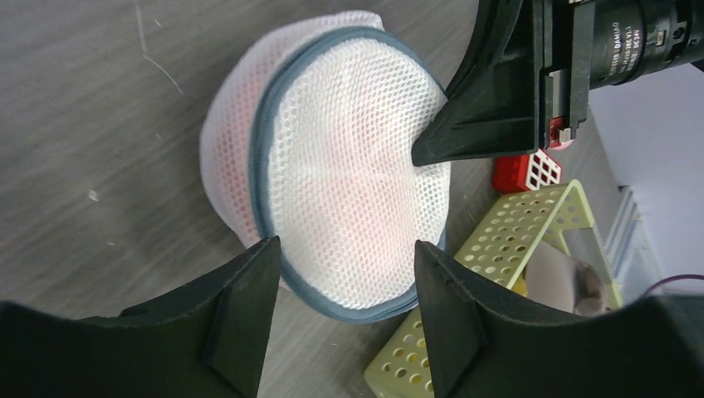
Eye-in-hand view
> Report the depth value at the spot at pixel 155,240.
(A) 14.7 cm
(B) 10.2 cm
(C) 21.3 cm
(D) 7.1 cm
(C)
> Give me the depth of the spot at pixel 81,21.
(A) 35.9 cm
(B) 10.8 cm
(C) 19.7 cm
(C)
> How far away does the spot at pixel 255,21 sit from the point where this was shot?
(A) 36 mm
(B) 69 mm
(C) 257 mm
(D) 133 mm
(C)
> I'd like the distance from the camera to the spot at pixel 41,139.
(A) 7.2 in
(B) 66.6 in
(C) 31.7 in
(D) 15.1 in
(A)
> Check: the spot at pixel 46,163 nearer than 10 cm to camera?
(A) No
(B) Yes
(A)
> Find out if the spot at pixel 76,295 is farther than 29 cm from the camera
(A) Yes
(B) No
(B)
